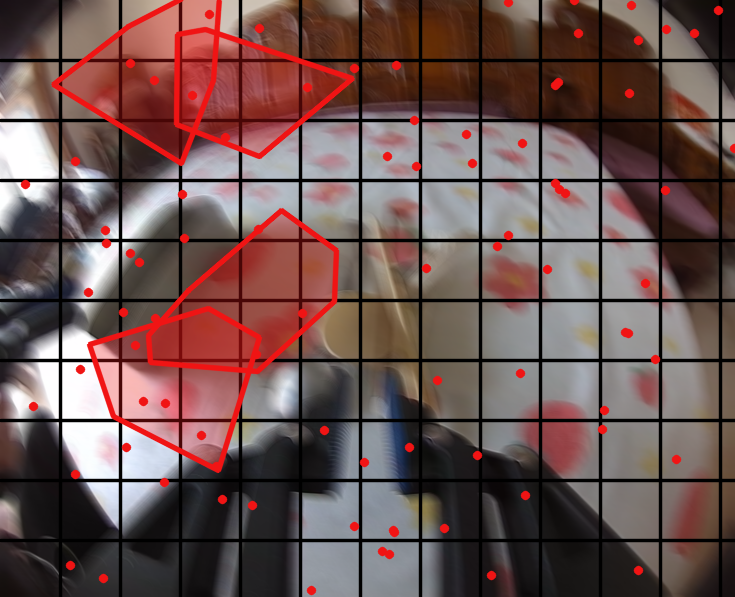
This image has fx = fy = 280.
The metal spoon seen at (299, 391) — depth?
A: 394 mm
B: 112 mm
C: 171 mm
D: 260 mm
C
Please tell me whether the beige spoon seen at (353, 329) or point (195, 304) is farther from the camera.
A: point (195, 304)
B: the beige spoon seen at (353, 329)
A
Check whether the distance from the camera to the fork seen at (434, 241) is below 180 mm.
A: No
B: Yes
A
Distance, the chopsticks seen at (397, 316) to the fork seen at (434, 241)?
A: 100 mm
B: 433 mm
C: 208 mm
A
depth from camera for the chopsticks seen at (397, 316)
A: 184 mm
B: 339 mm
A
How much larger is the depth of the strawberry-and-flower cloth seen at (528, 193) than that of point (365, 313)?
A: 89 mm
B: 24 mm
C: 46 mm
A
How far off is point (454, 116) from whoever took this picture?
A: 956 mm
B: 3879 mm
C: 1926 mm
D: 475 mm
D
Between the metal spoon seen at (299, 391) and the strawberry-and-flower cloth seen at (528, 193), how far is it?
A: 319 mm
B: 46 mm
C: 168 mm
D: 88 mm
A
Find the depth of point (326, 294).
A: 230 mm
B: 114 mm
A
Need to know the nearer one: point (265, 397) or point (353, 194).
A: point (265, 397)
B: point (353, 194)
A
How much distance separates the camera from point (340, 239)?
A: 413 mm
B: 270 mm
B
